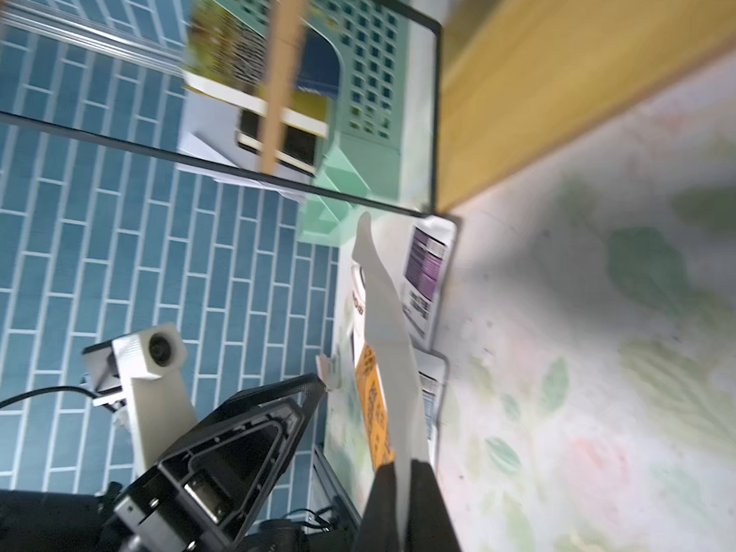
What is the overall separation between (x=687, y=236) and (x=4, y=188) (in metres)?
0.933

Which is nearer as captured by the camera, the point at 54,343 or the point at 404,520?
the point at 404,520

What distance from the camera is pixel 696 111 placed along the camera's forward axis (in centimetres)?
13.7

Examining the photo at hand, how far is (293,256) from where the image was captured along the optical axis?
0.790m

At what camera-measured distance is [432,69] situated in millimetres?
369

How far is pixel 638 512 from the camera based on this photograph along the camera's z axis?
0.142m

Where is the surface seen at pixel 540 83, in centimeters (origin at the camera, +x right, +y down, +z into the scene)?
(11.4, -11.7, 21.5)

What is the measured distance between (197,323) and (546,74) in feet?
2.329

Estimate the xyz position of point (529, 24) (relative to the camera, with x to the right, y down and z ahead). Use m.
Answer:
(0.113, -0.162, 0.229)

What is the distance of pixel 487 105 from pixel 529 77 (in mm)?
46

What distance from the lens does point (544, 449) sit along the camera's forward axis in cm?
19.2

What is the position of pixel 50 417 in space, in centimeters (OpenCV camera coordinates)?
(-54.7, 22.9, 63.4)

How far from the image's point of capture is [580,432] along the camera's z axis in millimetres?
172

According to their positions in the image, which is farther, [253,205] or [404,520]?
[253,205]

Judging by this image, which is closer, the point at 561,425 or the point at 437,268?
the point at 561,425

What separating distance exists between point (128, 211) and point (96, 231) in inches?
2.46

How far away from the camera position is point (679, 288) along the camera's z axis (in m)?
0.136

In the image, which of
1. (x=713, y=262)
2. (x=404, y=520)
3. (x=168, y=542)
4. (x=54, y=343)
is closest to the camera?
(x=404, y=520)

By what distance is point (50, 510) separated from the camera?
0.225 metres

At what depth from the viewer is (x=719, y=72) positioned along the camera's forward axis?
0.130m

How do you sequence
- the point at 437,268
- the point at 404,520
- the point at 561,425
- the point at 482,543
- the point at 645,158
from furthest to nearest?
the point at 437,268, the point at 482,543, the point at 561,425, the point at 645,158, the point at 404,520

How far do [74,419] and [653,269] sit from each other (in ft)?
2.792

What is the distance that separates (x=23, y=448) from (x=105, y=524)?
57.1 centimetres
